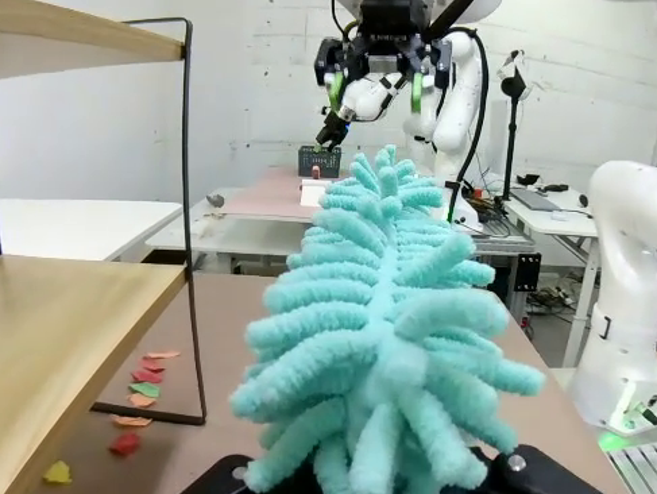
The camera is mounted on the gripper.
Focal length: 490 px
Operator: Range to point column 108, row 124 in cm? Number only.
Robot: 225
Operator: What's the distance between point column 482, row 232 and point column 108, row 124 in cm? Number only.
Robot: 184
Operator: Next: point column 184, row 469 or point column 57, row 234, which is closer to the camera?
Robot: point column 184, row 469
